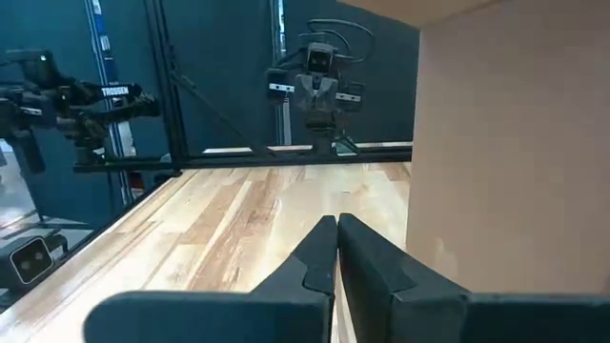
Depth comparison of pixel x=192, y=228 and pixel x=180, y=330: the farther is pixel x=192, y=228.
In the depth comparison of pixel x=324, y=174 and pixel x=461, y=82, the closer one is pixel x=461, y=82.
Pixel x=396, y=190 has a depth from the camera of 59.3 cm.
The camera is separated from pixel x=286, y=234 by 46.7 cm.
The depth of pixel x=387, y=228 is 46.4 cm.
The distance from pixel x=396, y=190 to pixel x=324, y=174 is 17.3 cm.
As the crow flies, pixel x=192, y=228 to pixel x=180, y=330 is 50.5 cm.
